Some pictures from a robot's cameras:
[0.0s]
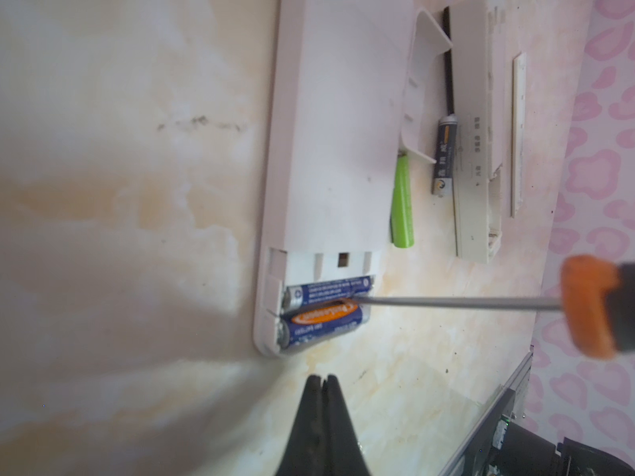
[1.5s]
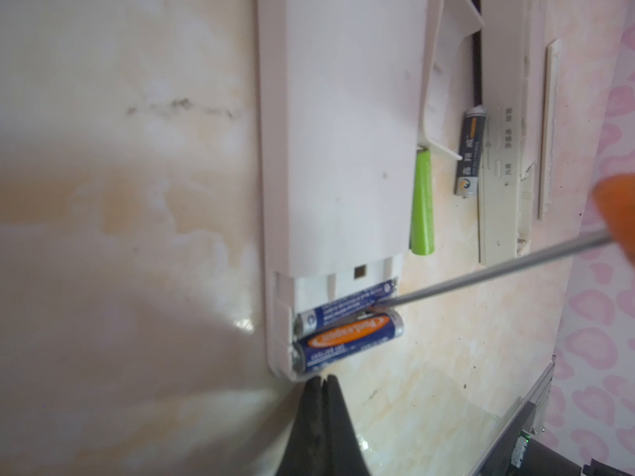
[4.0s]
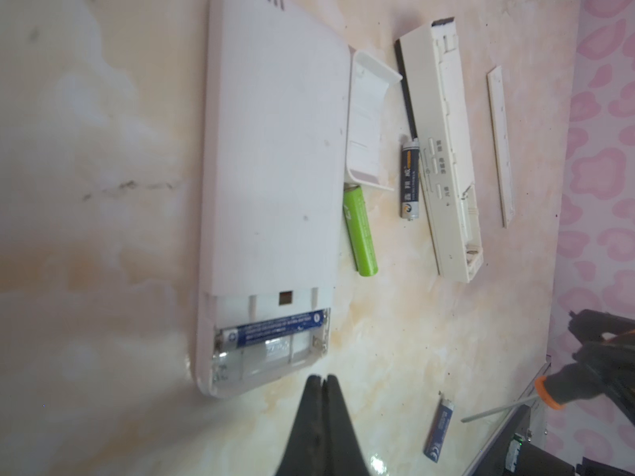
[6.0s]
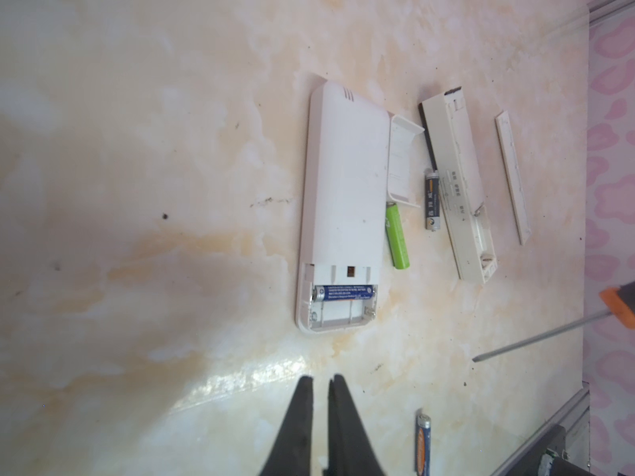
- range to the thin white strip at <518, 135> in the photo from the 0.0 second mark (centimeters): 26.9
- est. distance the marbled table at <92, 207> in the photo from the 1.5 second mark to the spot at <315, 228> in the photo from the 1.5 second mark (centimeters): 4.6
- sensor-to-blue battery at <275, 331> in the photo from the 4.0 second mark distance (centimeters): 9.7
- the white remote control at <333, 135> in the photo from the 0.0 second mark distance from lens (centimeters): 8.3
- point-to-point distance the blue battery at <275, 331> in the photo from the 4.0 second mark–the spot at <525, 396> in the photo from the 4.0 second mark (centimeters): 52.3
